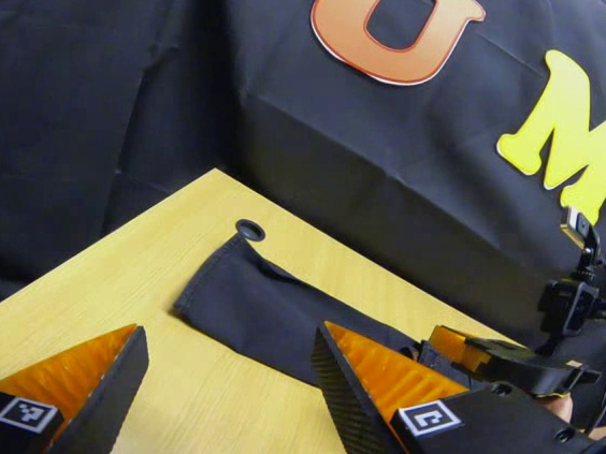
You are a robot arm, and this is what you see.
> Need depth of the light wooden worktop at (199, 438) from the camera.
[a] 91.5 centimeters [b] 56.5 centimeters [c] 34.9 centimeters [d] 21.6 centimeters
d
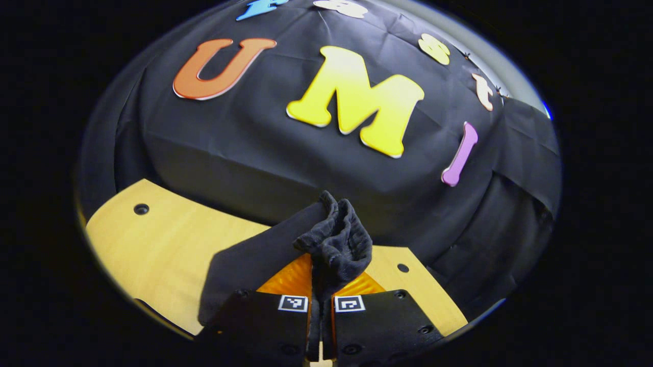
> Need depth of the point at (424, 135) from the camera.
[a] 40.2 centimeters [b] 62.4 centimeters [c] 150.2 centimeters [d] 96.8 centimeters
a
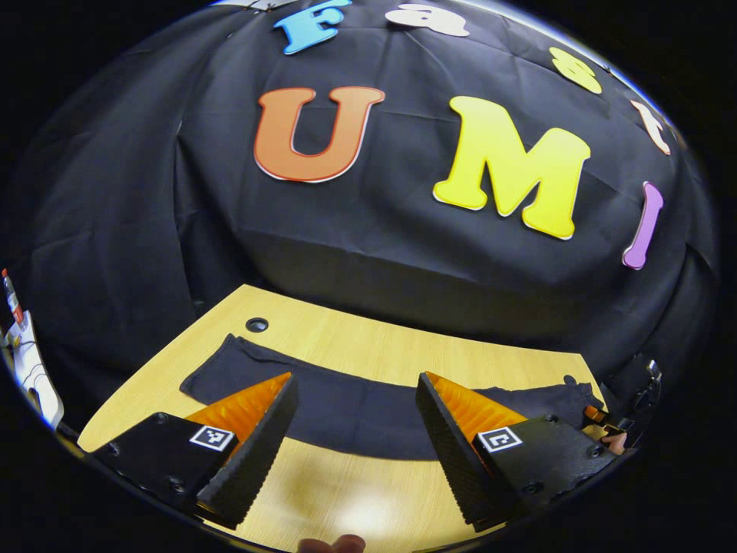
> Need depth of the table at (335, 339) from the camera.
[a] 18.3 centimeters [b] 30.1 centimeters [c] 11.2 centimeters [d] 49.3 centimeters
d
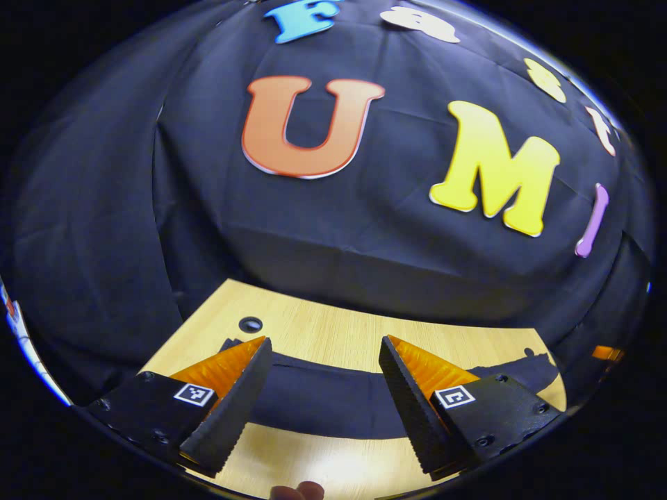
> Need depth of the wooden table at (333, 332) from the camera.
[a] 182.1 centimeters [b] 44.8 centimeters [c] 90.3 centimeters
b
